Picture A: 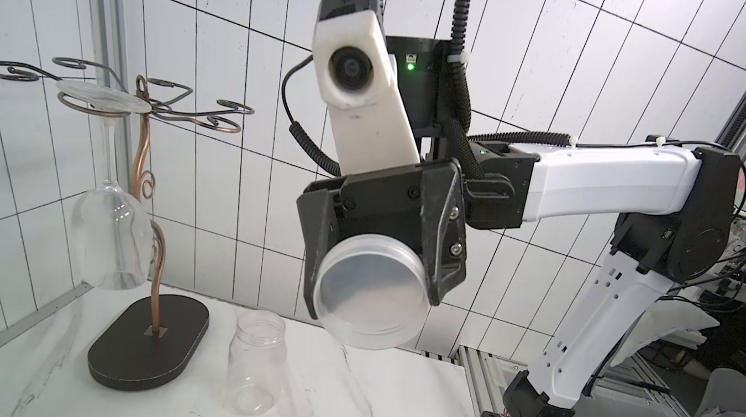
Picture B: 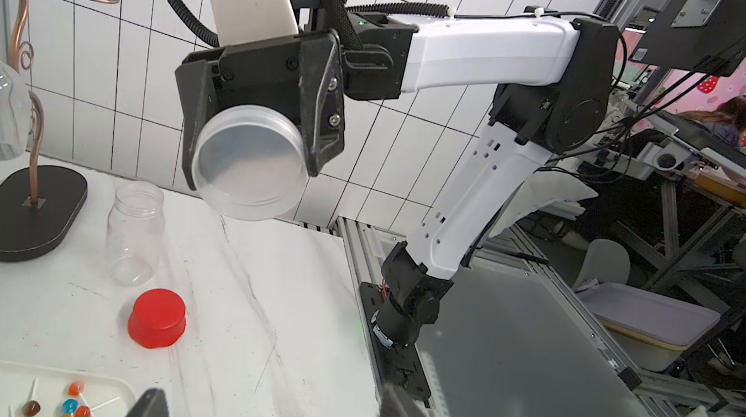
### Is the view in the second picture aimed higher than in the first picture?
no

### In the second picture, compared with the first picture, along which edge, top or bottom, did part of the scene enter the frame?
bottom

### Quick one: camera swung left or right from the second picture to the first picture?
left

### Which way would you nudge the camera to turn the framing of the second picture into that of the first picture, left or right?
left

